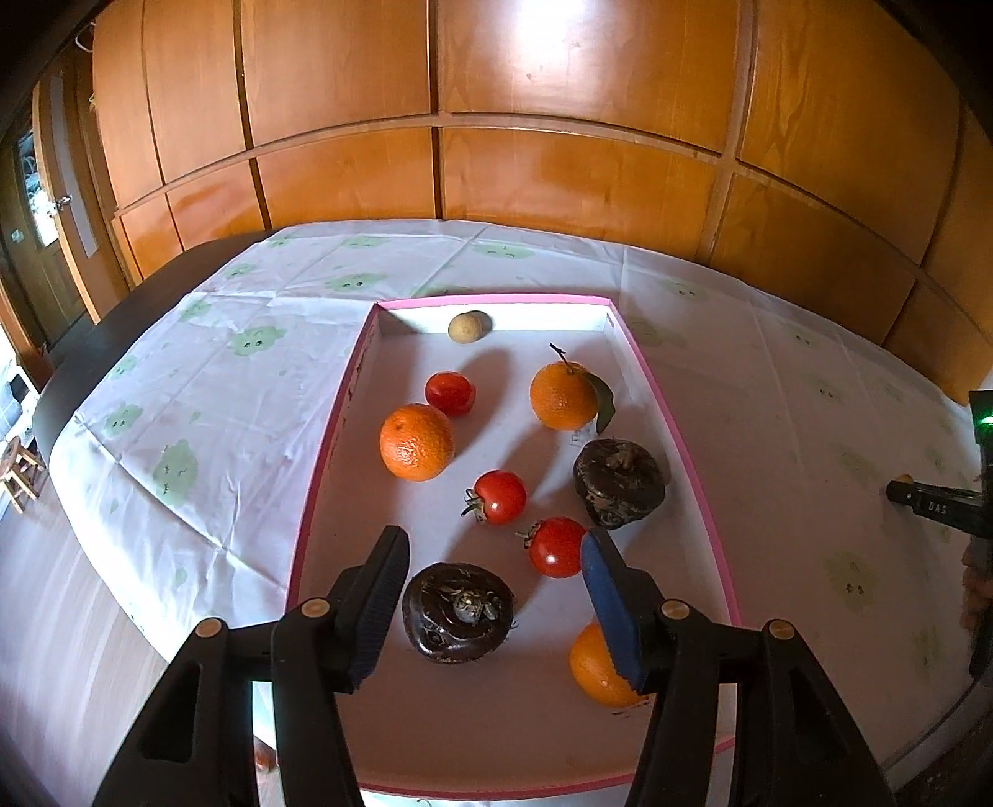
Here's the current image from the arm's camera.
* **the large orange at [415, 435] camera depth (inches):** 7.1
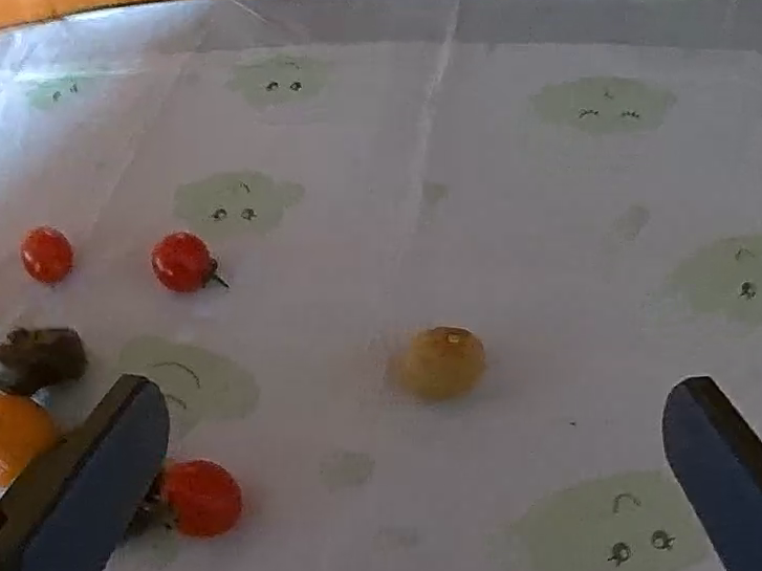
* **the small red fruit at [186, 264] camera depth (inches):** 10.2
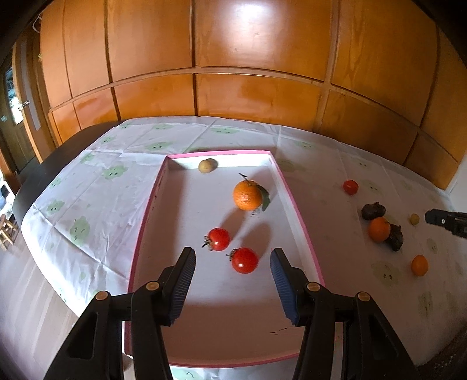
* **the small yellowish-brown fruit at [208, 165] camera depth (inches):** 11.3
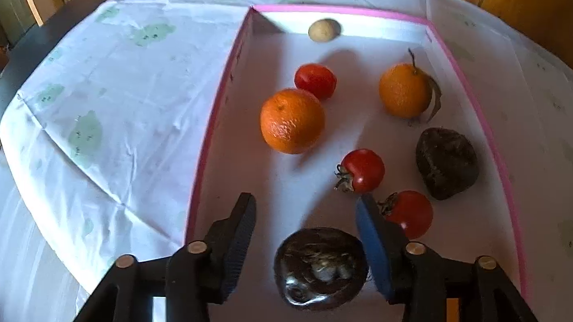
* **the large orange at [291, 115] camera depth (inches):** 5.5
